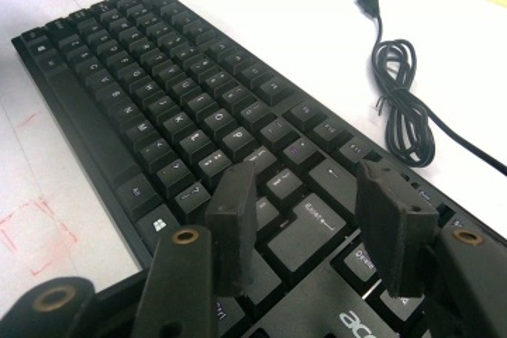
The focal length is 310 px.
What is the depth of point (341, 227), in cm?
13.5
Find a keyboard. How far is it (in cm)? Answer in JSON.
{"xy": [173, 109], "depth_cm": 18.3}
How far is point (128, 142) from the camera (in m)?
0.17
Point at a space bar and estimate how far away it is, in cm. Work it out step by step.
Pixel: (113, 158)
Opposite edges: (79, 134), (105, 117)
Size in the image = √((105 - 79)² + (134 - 117)²) = 31 px
True size ≈ 1.7 cm
Distance = focal length · true size / size in the image = 310 · 1.7 / 31 = 17.0 cm
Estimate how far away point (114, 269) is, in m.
0.15
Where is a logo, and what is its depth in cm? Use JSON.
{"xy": [349, 320], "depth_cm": 11.8}
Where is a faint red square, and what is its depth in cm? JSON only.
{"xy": [33, 231], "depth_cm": 16.1}
